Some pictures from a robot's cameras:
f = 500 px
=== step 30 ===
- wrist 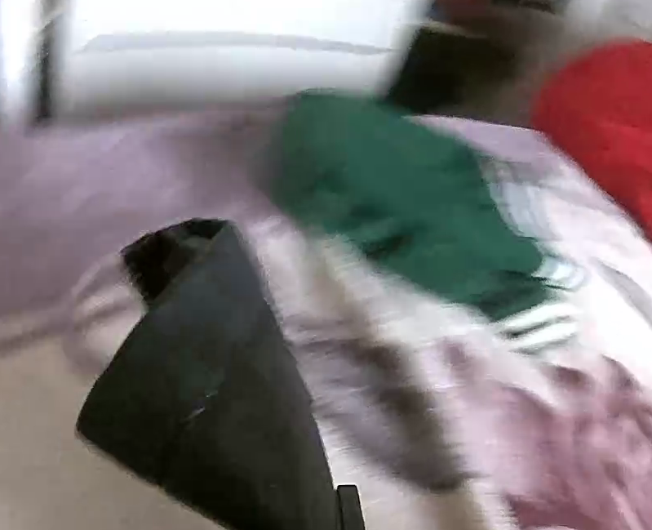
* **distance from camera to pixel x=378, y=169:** 45.3 centimeters
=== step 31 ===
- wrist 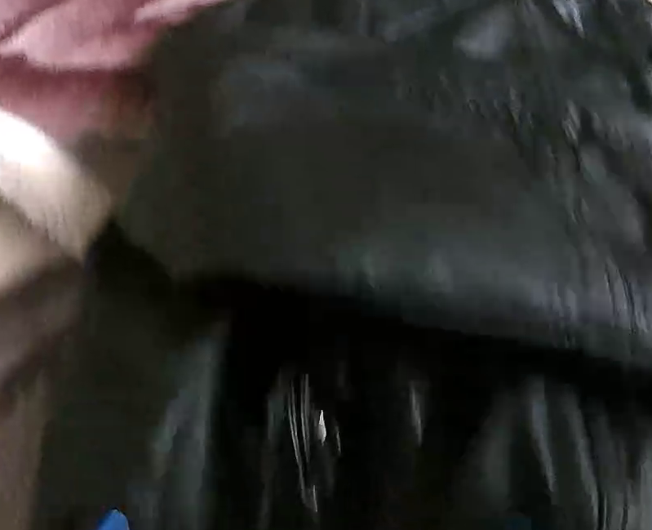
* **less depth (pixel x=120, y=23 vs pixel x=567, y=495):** pixel x=567, y=495
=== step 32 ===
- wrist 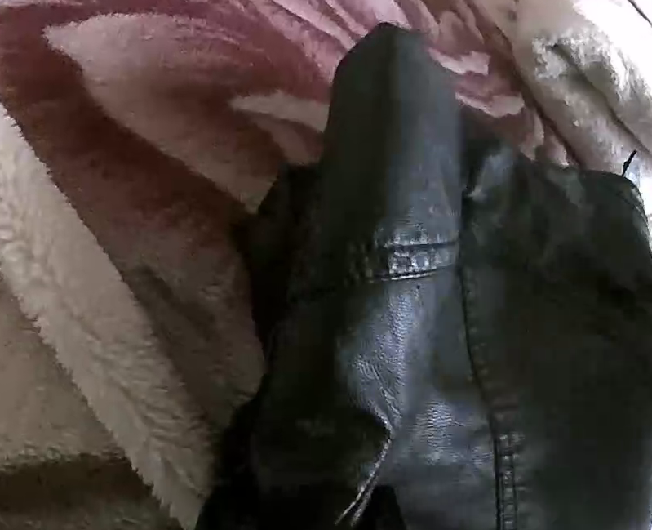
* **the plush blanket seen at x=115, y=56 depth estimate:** 19.0 centimeters
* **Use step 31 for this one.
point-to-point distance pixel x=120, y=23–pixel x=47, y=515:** 24.5 centimeters
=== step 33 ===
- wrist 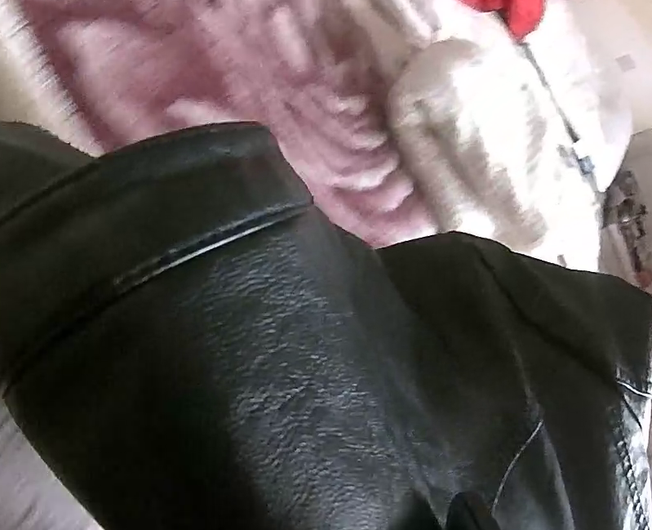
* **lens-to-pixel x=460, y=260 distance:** 16.8 centimeters
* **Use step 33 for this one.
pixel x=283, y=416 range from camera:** 9.2 centimeters
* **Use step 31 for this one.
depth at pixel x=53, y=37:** 24.0 centimeters
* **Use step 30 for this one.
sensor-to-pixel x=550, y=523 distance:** 31.6 centimeters
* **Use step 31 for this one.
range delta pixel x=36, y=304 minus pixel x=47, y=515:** 5.6 centimeters
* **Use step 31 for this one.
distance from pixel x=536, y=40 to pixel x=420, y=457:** 19.7 centimeters
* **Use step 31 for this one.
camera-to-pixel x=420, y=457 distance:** 13.1 centimeters
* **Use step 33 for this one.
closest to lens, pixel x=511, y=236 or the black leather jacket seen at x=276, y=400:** the black leather jacket seen at x=276, y=400
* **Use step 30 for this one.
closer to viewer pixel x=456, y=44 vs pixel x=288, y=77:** pixel x=288, y=77
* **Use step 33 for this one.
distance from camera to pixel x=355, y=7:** 51.9 centimeters
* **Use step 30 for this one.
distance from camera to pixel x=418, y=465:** 31.1 centimeters
